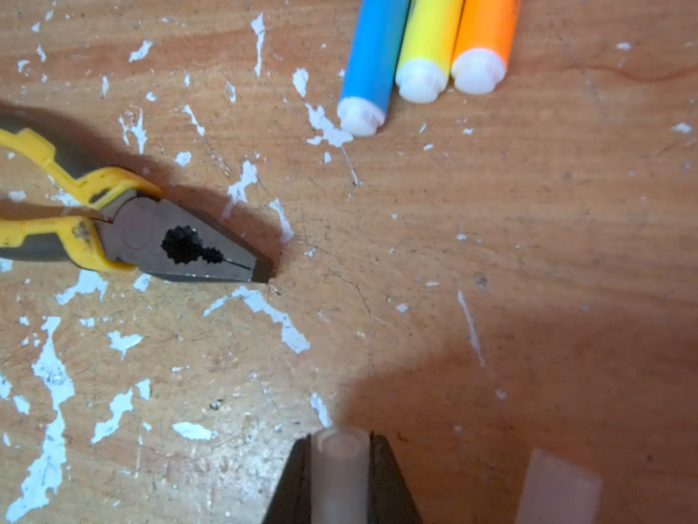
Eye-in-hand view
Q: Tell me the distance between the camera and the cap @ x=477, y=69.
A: 10.2 centimetres
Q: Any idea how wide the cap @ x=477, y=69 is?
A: 1.5 centimetres
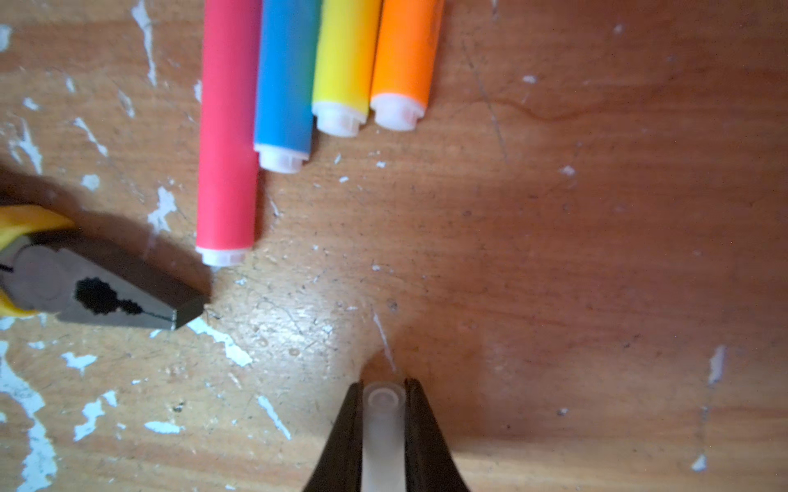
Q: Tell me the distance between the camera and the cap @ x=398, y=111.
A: 7.3 centimetres
